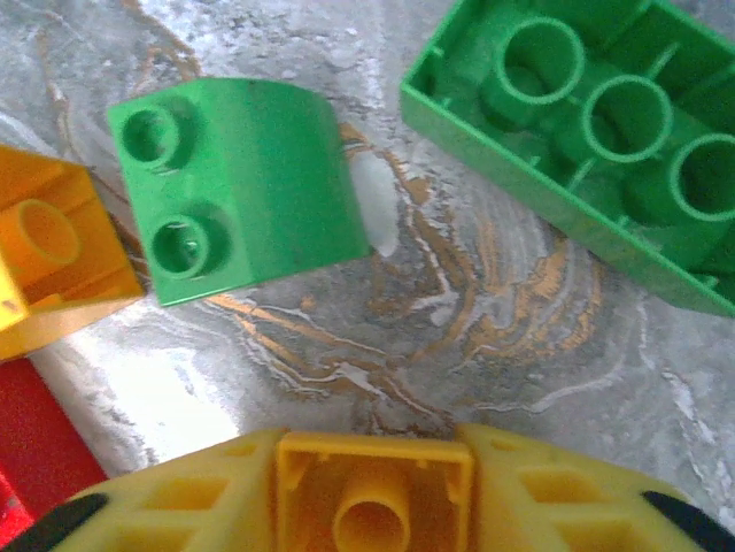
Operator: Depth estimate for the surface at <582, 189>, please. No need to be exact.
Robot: 0.08 meters
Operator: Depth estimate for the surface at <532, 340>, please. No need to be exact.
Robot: 0.09 meters
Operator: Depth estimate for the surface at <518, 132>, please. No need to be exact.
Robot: 0.08 meters
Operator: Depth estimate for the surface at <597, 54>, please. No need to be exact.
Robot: 0.08 meters
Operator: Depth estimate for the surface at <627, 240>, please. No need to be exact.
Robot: 0.07 meters
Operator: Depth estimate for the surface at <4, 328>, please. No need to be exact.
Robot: 0.07 meters
